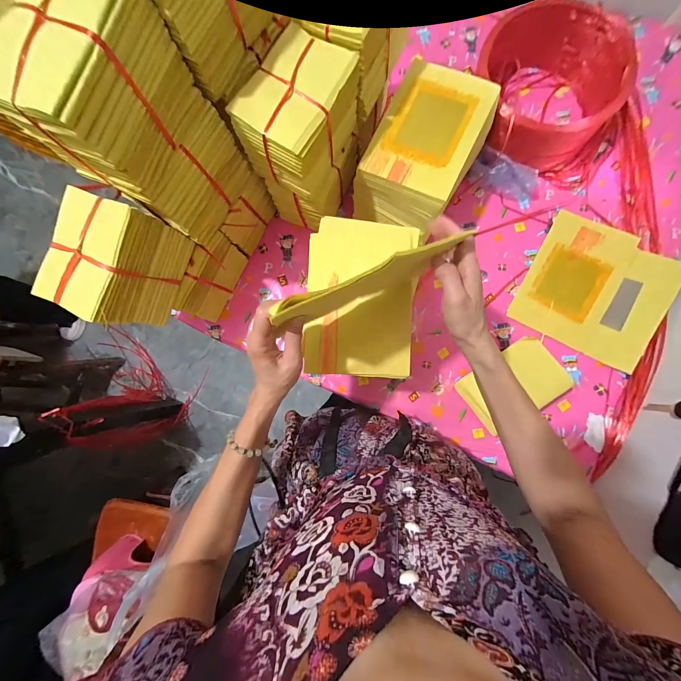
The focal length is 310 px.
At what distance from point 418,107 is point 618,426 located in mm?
683

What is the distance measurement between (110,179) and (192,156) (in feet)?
0.36

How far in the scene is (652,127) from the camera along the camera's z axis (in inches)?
25.32

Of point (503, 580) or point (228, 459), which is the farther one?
point (228, 459)

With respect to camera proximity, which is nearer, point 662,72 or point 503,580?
point 503,580

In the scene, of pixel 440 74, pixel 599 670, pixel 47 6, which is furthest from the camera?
pixel 440 74

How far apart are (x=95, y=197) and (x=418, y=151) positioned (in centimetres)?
49.4

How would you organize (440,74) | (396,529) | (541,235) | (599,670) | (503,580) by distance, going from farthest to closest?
(541,235) > (440,74) > (396,529) > (503,580) > (599,670)

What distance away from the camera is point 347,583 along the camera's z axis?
7.88 inches

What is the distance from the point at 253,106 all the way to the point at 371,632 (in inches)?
21.96

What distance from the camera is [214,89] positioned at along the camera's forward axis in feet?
1.36

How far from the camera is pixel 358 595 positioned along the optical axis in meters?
0.19

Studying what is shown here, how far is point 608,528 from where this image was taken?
29.7 centimetres

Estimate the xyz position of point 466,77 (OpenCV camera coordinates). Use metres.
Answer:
(0.218, -0.453, 0.528)

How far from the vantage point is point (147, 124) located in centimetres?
35.3

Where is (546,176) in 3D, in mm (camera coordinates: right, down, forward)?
(440, -350, 652)

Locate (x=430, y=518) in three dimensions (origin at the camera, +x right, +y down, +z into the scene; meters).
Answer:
(0.080, 0.158, 0.273)

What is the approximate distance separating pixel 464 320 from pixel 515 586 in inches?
8.96

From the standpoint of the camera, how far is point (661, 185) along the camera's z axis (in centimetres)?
62.6

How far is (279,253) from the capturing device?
2.237 feet

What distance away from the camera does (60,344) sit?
1508 mm

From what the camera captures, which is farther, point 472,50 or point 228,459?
point 472,50

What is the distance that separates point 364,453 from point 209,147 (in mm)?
498
